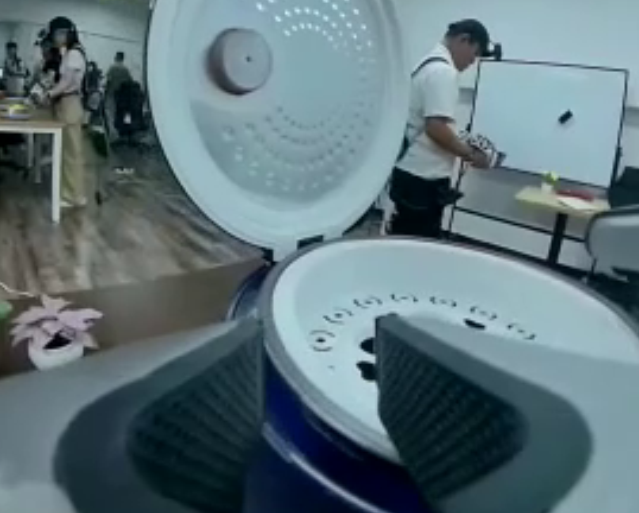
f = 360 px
(1) Figure out whether the point at <127, 186> or the point at <580, 13> is nearer the camera.
Solution: The point at <580, 13>.
(2) Please report the distance between the lens and the point at <471, 70>. Round it.
Solution: 2.7 metres.
(3) How far into the scene is the point at <79, 288>, counting from the camera? Round it.
Solution: 1.7 metres.
(4) Could you check which is nearer to the camera, the point at <431, 29> or the point at <606, 98>?
Solution: The point at <606, 98>.
(5) What is the Euclidean distance between the point at <431, 29> and the point at <67, 281>? Round it.
Solution: 3.5 metres.
